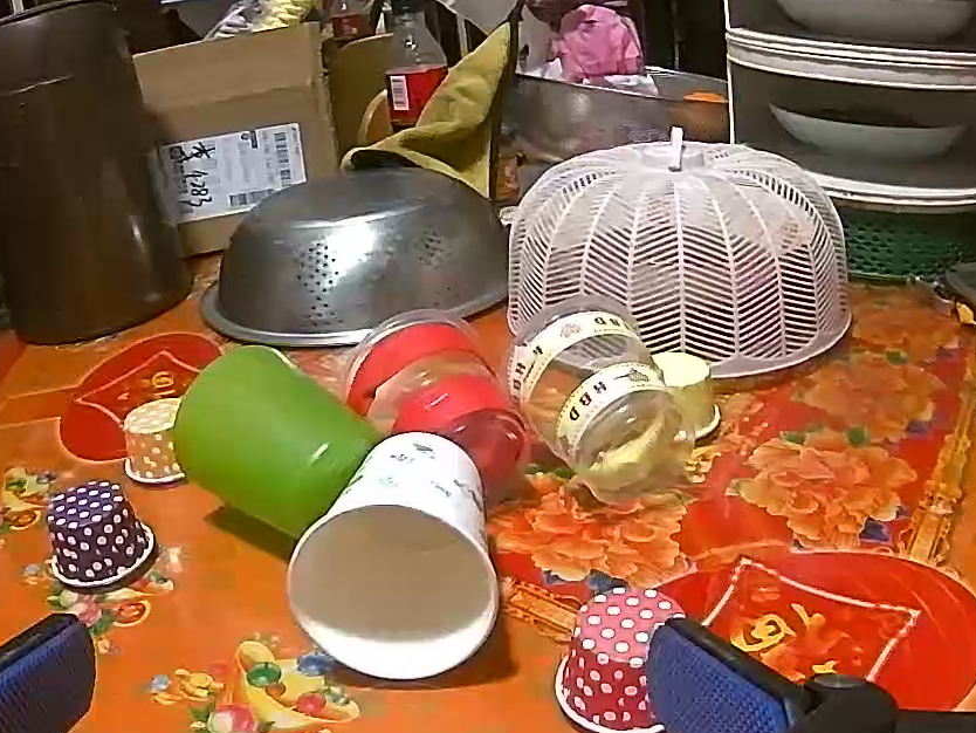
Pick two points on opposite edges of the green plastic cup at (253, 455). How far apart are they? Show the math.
Real span ≈ 6.6 cm
Edges: (222, 500), (309, 378)
Span in the image = √((309 - 222)² + (500 - 378)²) = 150 px
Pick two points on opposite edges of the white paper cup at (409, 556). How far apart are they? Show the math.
Real span ≈ 6.8 cm
Edges: (288, 577), (484, 544)
Span in the image = √((484 - 288)² + (577 - 544)²) = 199 px
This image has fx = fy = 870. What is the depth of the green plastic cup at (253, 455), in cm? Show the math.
Distance = focal length × real span / span in the image = 870 × 6.6 / 150 = 38.3 cm
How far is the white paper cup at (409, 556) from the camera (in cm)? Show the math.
Distance = focal length × real span / span in the image = 870 × 6.8 / 199 = 29.7 cm
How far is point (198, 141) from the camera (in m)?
0.750
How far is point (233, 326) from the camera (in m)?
0.619
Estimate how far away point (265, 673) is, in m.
0.322
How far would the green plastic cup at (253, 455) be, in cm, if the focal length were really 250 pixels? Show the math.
Distance = focal length × real span / span in the image = 250 × 6.6 / 150 = 11.0 cm
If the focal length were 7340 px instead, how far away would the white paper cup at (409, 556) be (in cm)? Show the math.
Distance = focal length × real span / span in the image = 7340 × 6.8 / 199 = 250.8 cm
